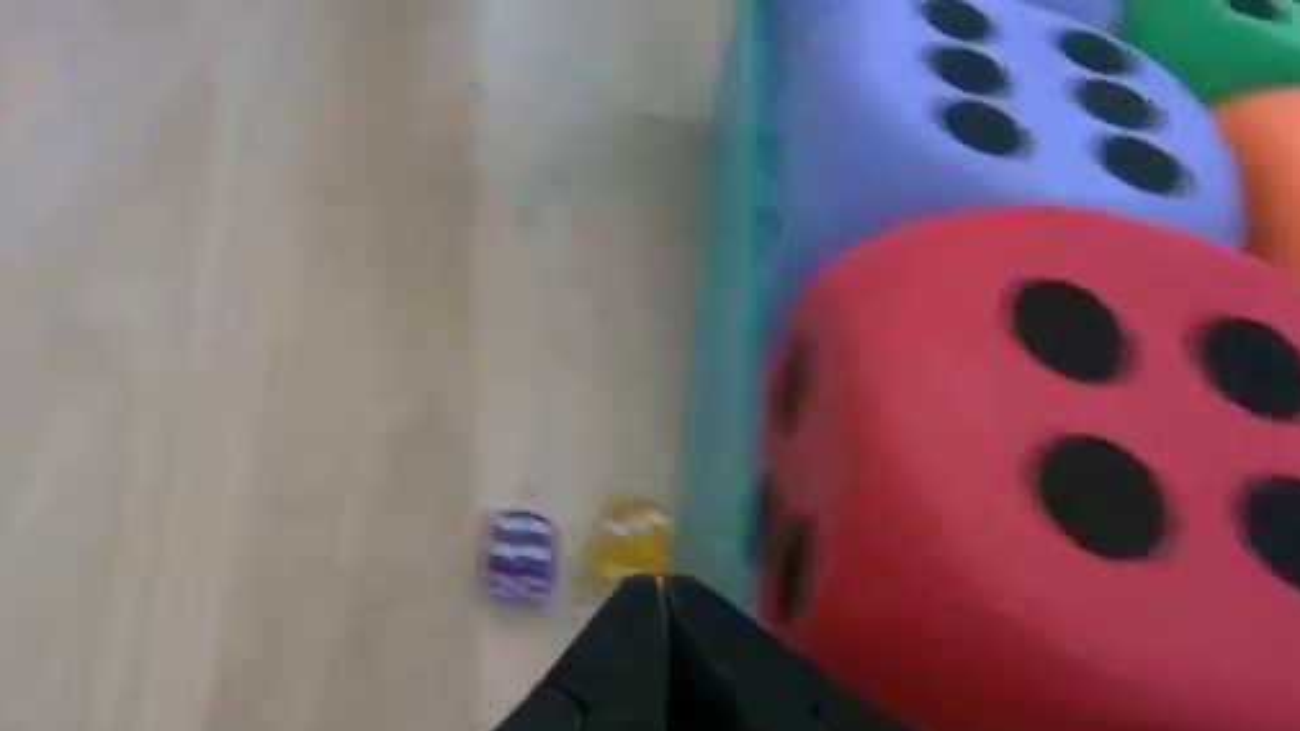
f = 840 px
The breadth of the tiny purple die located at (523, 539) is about 1.4 cm.
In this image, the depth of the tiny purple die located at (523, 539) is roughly 17.5 cm.
